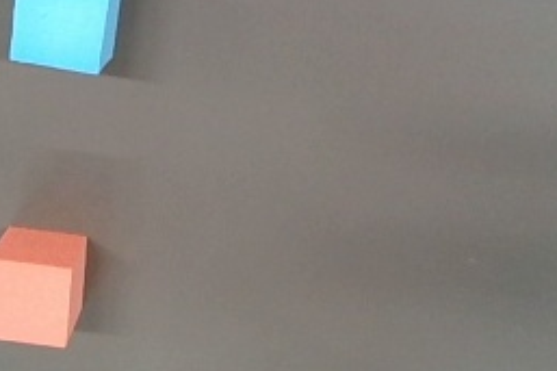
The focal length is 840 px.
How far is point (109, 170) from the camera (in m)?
0.625
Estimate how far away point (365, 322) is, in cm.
65.9
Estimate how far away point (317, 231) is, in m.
0.638
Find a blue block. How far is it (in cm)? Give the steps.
Pixel: (68, 5)
Edge pixels: (14, 8), (115, 22)
Apparent size = √((115 − 14)² + (22 − 8)²) = 102 px
Actual size ≈ 6.4 cm
Depth = focal length × actual size / apparent size = 840 × 6.4 / 102 = 52.7 cm
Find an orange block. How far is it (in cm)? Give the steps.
Pixel: (33, 283)
Edge pixels: (27, 341), (40, 231)
Apparent size = √((40 − 27)² + (341 − 231)²) = 111 px
Actual size ≈ 8.0 cm
Depth = focal length × actual size / apparent size = 840 × 8.0 / 111 = 60.5 cm
